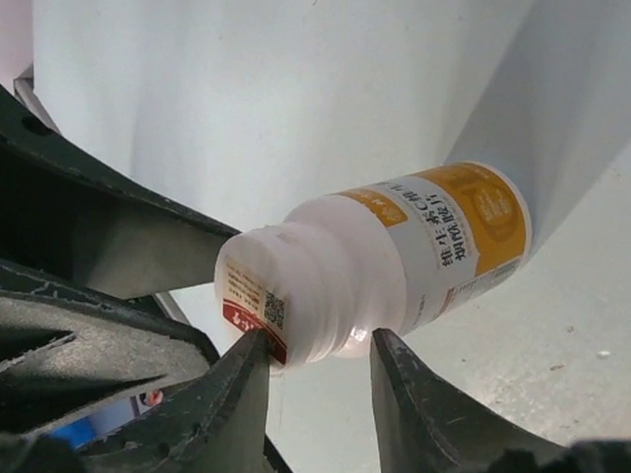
Is the pill bottle's width bigger than 0.08 m? no
Checking: how far is the pill bottle from my camera right now? [m] 0.154
